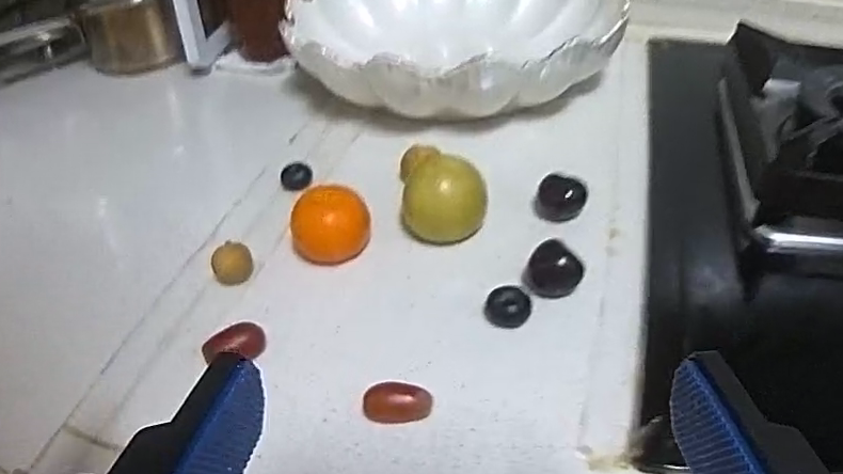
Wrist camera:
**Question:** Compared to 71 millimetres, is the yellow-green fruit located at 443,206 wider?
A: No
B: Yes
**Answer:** A

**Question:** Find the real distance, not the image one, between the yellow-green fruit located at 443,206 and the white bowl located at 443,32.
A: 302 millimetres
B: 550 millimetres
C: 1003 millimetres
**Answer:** A

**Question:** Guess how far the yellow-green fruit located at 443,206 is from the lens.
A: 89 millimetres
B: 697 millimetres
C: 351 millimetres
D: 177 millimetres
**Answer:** C

